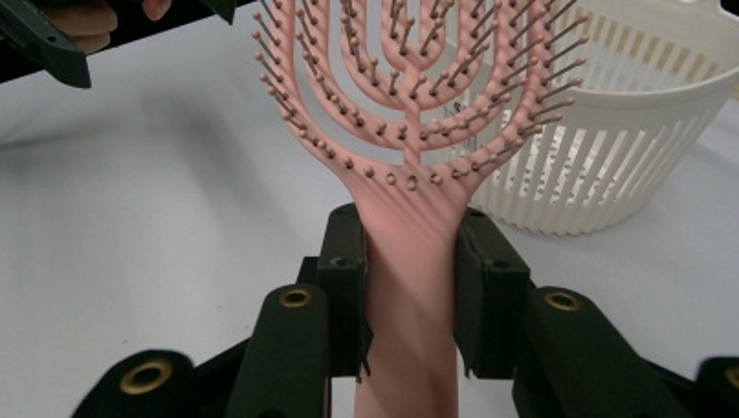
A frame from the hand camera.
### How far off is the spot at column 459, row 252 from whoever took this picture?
8.1 centimetres.

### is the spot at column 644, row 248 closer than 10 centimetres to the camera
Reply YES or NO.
NO.

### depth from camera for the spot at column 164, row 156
31.8 centimetres.

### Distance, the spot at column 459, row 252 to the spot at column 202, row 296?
19.2 centimetres.

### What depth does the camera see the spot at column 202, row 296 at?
23.0 centimetres.

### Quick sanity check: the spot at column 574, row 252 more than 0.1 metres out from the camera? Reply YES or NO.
YES.

